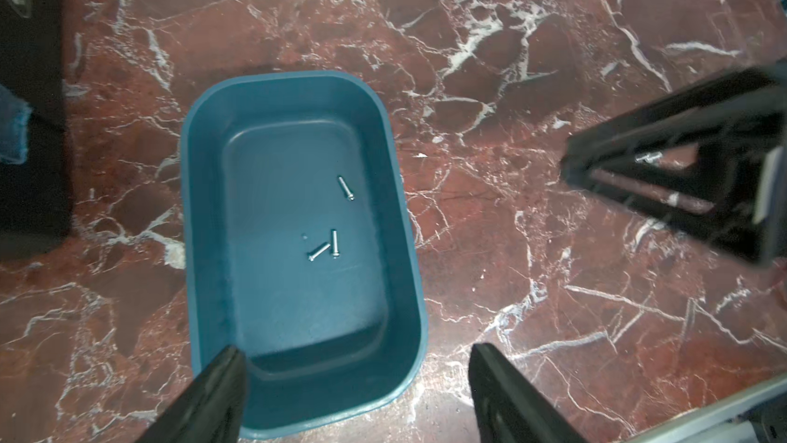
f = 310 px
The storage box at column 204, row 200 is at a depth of 0.25 m.
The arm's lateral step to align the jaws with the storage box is 0.12 m to the left.
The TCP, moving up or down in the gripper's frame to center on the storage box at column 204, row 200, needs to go 0.04 m down.
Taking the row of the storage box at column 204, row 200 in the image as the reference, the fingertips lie below it.
